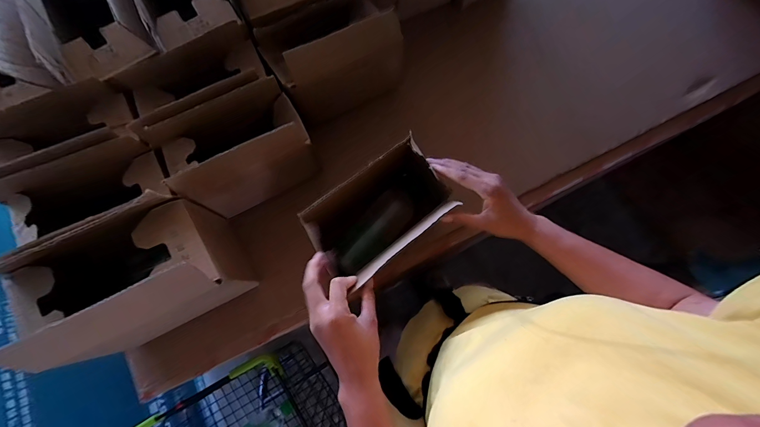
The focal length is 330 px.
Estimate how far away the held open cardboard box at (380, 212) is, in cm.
49.7
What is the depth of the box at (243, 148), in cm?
51.6
